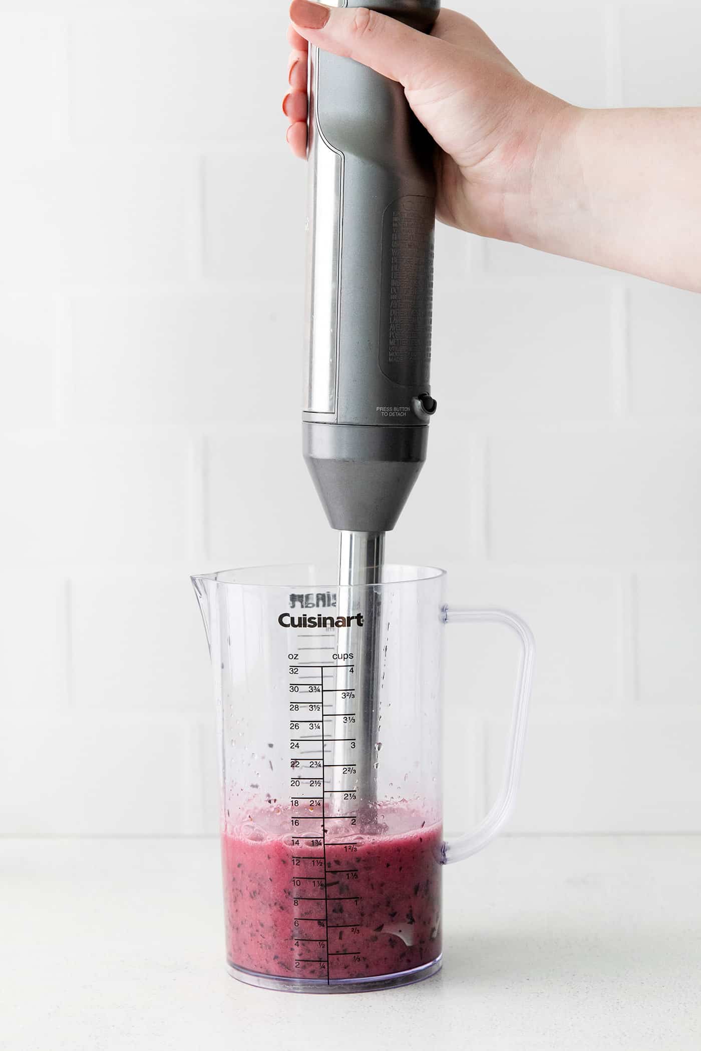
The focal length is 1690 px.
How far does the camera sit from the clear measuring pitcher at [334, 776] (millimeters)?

738 mm.

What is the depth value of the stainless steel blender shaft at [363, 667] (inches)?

29.2 in.

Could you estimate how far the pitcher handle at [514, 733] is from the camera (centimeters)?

79.2 cm.

